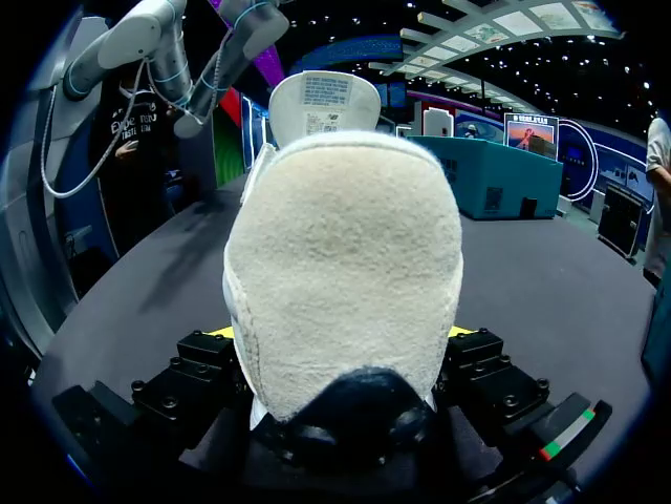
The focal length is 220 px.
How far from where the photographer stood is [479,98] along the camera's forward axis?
5863mm

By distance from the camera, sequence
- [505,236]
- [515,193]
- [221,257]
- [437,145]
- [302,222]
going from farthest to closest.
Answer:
[437,145] > [515,193] > [505,236] > [221,257] > [302,222]

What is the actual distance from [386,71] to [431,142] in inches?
306.89

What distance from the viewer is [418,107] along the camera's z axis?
6152 mm

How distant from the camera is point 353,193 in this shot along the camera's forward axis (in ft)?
0.158

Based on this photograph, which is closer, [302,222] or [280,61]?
[302,222]

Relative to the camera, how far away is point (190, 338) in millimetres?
66

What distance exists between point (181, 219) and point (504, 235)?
59.6cm

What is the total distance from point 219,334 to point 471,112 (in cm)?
885.6

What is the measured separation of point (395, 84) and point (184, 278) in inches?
320.09

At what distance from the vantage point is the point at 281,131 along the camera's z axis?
0.135 m

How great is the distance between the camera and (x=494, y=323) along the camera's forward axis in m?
0.135

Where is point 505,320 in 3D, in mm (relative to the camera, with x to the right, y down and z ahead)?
(136, 65, 136)

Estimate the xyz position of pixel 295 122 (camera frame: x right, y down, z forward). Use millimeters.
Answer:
(-30, -81, 134)

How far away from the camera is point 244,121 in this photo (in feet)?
16.899

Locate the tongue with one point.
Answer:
[322, 100]

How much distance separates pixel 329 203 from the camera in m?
0.048

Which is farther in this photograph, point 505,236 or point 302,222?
point 505,236
